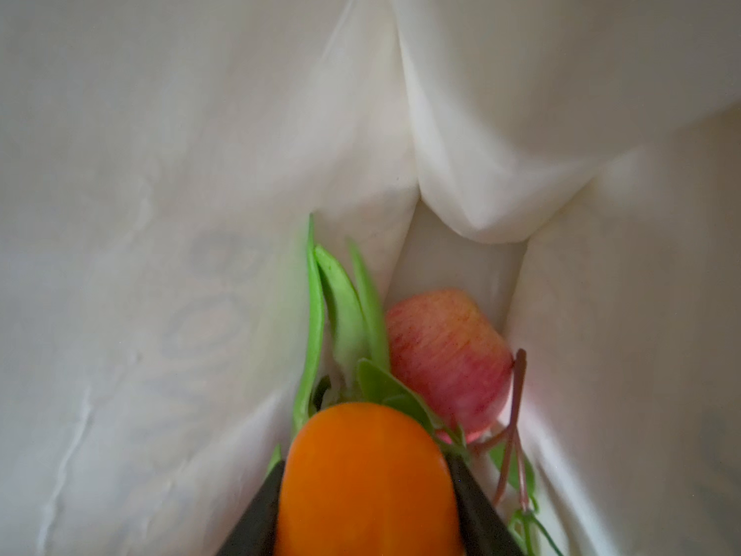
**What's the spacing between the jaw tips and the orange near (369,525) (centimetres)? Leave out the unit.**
2.5

